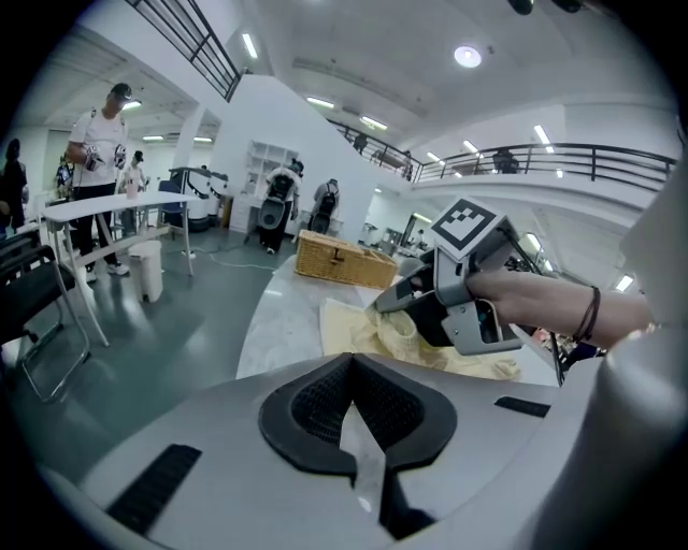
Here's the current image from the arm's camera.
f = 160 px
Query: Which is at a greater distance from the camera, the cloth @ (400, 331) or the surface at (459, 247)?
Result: The cloth @ (400, 331) is farther.
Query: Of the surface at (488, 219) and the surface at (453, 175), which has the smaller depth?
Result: The surface at (488, 219) sits closer.
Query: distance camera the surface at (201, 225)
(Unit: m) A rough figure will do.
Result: 2.2 m.
